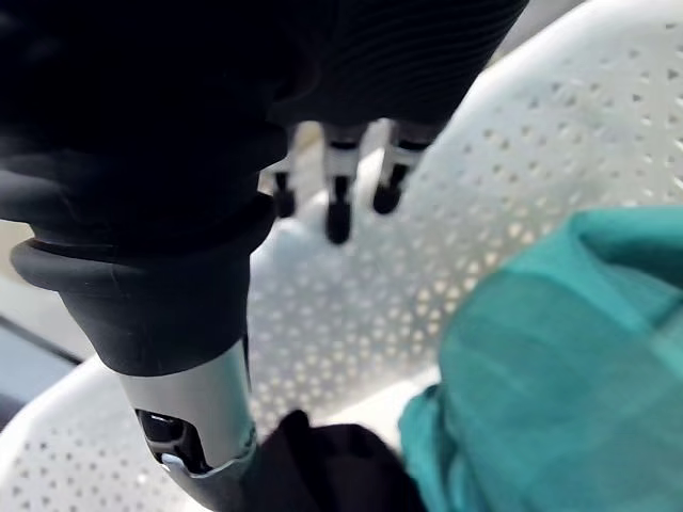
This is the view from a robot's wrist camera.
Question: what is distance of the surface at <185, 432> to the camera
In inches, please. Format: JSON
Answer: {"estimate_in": 2.7}

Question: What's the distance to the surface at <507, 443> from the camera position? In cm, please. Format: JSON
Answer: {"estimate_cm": 14.2}

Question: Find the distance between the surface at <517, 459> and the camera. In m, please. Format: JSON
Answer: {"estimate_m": 0.138}

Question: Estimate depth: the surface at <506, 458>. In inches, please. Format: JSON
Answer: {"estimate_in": 5.4}

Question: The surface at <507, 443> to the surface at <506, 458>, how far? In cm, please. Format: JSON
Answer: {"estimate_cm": 0.7}

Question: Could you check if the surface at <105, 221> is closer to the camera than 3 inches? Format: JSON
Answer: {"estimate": true}

